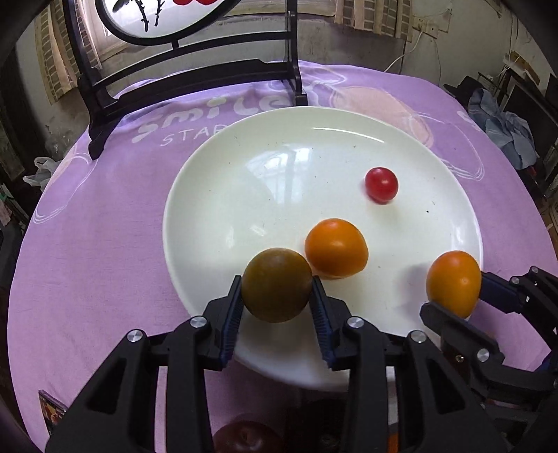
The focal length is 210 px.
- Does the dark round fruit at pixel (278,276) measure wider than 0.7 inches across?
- yes
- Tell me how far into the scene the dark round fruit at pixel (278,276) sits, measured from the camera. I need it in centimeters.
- 9.7 centimeters
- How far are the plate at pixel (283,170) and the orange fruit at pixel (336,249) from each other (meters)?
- 0.101 meters
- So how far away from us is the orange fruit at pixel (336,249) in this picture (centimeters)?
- 11.8 centimeters
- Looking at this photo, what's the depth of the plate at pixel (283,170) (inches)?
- 7.5 inches
